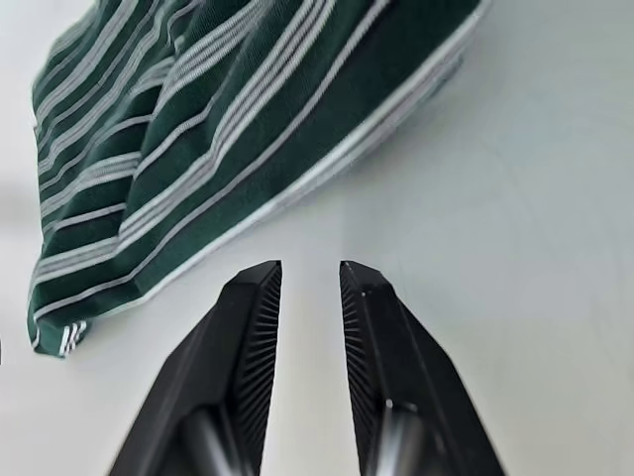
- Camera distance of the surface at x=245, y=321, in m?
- 0.063 m
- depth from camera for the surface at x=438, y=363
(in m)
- 0.059 m
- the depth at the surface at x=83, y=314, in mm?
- 180 mm
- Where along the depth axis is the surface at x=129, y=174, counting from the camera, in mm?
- 166 mm
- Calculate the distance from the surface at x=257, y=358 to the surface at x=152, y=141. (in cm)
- 12.8 cm
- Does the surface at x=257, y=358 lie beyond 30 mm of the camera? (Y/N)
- Y
